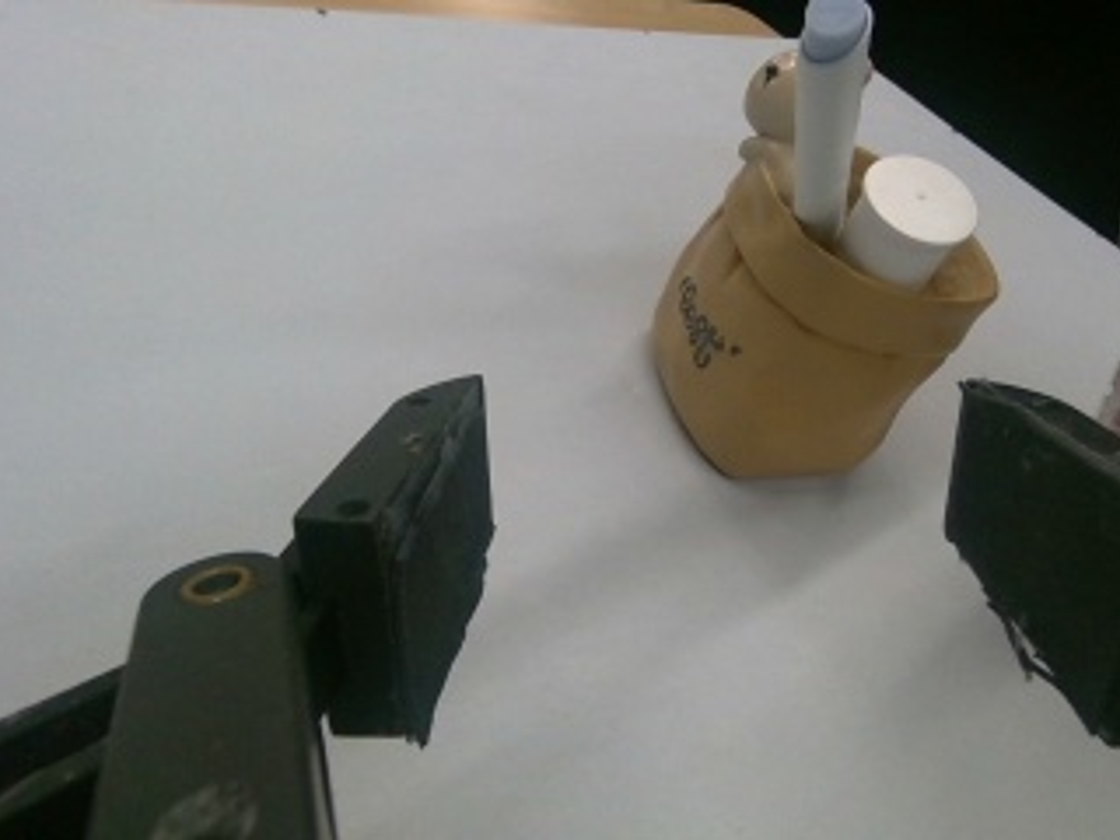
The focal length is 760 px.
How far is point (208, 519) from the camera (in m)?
0.166
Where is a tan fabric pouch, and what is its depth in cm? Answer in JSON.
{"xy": [813, 344], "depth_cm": 18.9}
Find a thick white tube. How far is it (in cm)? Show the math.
Location: (904, 215)
Endpoints: (882, 277), (938, 164)
Apparent span = sqrt((938 - 882)^2 + (277 - 164)^2) = 126 px
Actual span: about 2.9 cm
Distance = focal length * actual span / apparent span = 760 * 2.9 / 126 = 17.5 cm
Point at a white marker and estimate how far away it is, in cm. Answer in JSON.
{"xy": [824, 96], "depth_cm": 14.2}
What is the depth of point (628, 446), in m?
0.224
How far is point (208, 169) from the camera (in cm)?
24.6
